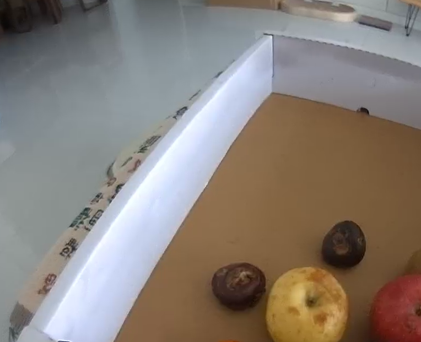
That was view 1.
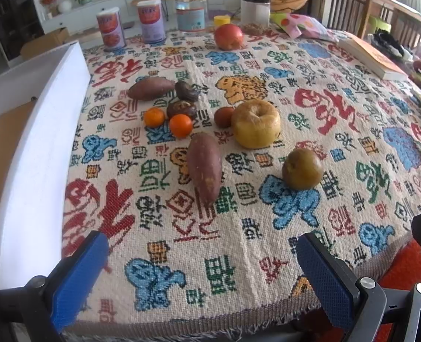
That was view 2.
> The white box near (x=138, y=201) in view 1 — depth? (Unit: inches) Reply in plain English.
That's 10.0 in.
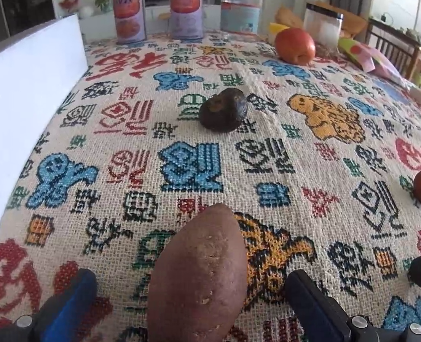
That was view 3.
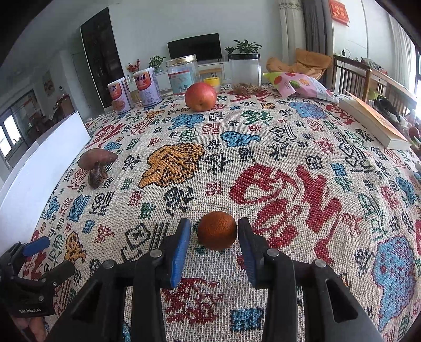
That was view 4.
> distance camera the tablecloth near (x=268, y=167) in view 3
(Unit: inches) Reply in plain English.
About 6.6 in.
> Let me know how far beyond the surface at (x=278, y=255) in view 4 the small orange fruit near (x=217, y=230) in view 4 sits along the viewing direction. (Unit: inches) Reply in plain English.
Just about 1.7 in.
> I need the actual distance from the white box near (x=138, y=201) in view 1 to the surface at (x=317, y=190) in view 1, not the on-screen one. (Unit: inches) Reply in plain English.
Close to 7.9 in.
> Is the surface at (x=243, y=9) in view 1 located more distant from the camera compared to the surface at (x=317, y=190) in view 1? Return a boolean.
true
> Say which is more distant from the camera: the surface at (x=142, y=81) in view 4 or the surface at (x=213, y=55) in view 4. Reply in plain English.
The surface at (x=213, y=55) in view 4.
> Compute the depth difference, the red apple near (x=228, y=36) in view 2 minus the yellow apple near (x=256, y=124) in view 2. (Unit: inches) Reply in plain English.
7.4 in behind.
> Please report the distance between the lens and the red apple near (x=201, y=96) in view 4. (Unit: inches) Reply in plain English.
Looks like 11.4 in.
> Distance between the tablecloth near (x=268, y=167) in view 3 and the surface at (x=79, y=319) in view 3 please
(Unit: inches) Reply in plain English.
My estimate is 5.9 in.
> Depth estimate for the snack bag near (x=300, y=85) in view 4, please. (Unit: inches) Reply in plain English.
The depth is 12.4 in.
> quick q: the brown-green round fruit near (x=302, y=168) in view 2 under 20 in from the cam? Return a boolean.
true
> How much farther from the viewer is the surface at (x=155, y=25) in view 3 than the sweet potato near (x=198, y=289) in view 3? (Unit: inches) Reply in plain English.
87.0 in, approximately.
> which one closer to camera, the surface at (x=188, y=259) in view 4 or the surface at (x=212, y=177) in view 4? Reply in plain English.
The surface at (x=188, y=259) in view 4 is closest.
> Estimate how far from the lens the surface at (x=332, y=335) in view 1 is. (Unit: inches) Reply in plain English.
It's about 8.0 in away.
